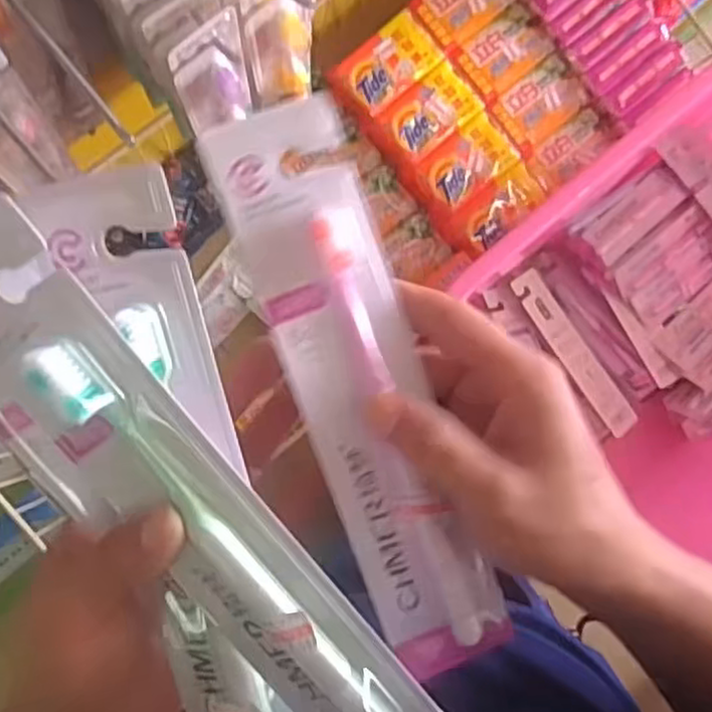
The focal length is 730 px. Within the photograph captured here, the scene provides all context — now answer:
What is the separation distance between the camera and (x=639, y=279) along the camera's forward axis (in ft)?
2.997

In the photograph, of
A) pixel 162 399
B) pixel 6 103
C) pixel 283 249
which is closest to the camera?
pixel 162 399

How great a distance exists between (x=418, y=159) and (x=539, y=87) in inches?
6.63

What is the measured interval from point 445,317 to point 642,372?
0.732 metres

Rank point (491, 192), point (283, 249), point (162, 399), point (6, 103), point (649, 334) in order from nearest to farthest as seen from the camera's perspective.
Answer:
point (162, 399) < point (283, 249) < point (6, 103) < point (491, 192) < point (649, 334)

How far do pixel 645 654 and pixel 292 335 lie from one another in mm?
214

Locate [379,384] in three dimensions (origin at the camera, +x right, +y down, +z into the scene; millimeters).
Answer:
(9, 11, 289)

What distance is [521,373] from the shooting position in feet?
0.889

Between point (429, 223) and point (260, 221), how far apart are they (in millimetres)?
563

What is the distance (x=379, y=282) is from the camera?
0.291m

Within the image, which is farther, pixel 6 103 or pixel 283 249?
pixel 6 103

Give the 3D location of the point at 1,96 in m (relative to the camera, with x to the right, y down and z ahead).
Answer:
(-0.197, -0.145, 0.406)

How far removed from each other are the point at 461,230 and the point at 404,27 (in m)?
0.228

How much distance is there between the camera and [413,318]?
29.4 cm

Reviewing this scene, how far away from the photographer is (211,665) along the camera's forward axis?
283 mm

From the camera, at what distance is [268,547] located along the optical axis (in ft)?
0.793

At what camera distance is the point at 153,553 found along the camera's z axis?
23.4 centimetres

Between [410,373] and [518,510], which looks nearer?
[518,510]

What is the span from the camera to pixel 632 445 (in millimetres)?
969

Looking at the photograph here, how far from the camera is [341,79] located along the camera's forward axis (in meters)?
0.785

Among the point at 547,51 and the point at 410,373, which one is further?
the point at 547,51

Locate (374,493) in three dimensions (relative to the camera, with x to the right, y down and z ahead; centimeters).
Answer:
(0.8, 5.6, 29.6)

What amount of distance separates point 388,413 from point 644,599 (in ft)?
0.391
